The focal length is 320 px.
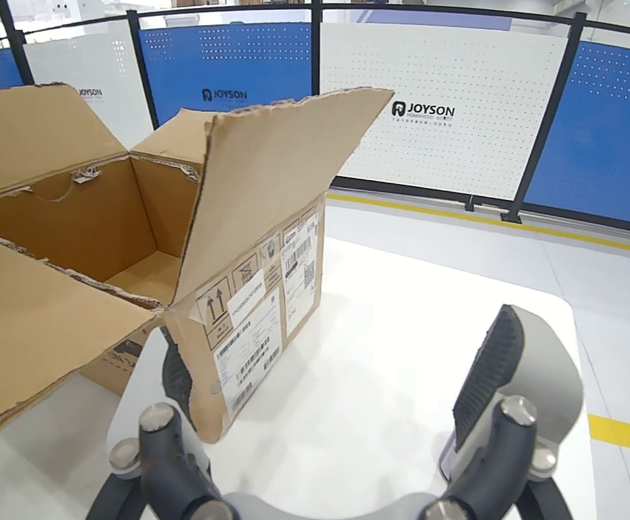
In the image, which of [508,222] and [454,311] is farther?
[508,222]

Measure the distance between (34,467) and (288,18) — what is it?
2.555 meters

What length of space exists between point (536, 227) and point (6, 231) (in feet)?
7.946

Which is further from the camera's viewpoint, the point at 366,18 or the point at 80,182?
the point at 366,18

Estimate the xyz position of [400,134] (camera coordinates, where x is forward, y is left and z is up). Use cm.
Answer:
(222.8, -57.5, 83.2)

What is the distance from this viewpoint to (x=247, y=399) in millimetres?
318

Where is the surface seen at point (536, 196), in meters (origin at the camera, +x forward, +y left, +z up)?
(2.057, -1.482, 0.421)

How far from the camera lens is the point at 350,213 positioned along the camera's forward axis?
2211 millimetres

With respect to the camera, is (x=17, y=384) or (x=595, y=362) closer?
(x=17, y=384)

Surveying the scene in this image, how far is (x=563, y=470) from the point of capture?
242mm

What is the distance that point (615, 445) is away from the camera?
80.3cm

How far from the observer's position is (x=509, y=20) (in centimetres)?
173.6

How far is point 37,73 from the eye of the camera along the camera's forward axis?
2.901 m

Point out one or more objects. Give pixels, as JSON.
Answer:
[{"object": "box", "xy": [261, 163]}]

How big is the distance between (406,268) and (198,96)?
8.372 ft

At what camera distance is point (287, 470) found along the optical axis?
26.7cm

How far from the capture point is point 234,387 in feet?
0.935

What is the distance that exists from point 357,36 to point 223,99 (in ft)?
3.438
